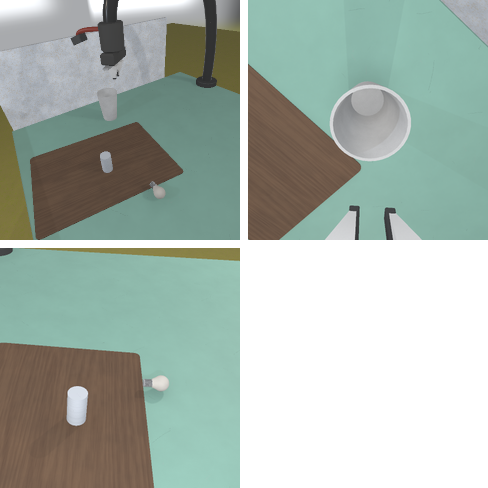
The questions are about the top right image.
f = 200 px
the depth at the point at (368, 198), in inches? 13.3 in
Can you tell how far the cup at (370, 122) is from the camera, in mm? 266 mm
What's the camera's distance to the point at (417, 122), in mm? 296 mm
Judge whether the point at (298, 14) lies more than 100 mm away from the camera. yes
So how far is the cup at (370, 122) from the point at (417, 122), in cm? 7.5 cm
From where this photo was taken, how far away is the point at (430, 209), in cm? 34.6 cm
